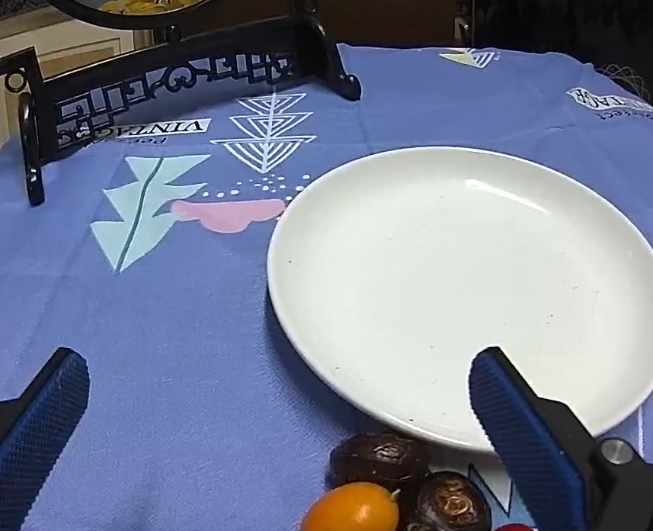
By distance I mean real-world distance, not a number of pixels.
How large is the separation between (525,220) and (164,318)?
0.871 feet

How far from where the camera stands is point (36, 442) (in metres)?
0.077

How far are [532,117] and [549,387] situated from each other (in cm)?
36.1

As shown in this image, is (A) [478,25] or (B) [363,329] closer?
(B) [363,329]

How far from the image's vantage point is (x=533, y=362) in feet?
0.790

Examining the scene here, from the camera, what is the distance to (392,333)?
260mm

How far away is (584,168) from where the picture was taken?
15.72 inches

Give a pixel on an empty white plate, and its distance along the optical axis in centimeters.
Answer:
(468, 286), 28.6 centimeters

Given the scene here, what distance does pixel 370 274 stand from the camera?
29.6 centimetres

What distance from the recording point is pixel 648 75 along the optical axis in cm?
109.1

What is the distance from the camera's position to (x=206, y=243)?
33.0cm

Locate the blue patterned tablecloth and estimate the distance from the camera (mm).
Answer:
(102, 301), 287 mm

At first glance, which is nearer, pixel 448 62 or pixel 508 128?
pixel 508 128

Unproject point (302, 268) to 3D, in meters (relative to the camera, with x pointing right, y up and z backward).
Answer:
(-0.015, -0.002, -0.281)

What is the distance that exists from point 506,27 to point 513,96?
0.729 metres

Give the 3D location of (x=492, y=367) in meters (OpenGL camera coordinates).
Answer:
(0.039, -0.024, -0.104)

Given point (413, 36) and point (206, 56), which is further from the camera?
point (413, 36)

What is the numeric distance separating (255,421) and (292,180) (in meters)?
0.226

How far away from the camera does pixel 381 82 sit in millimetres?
567
